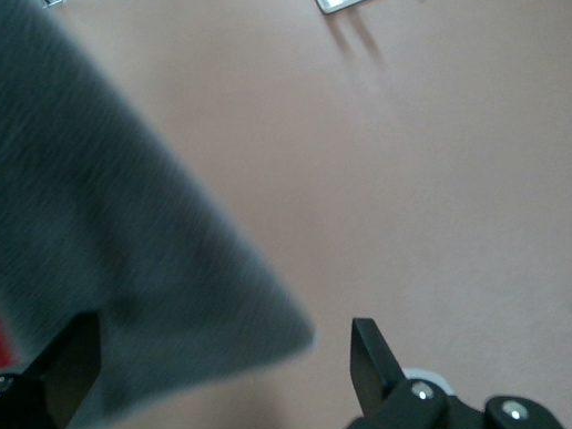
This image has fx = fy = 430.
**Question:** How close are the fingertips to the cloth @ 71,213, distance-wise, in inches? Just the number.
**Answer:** 2.8

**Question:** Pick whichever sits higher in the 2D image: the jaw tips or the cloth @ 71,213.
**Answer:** the cloth @ 71,213

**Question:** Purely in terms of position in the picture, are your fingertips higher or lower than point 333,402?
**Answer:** higher

